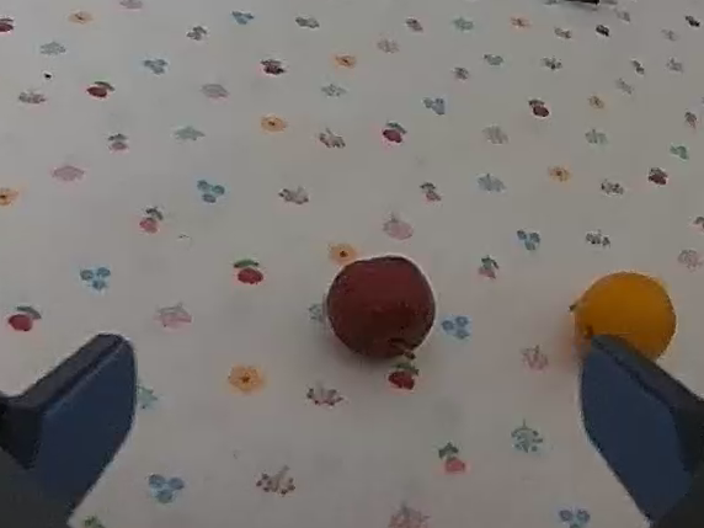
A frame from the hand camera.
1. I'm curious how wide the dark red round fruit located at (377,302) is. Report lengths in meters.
0.024 m
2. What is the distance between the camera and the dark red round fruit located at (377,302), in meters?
0.201 m
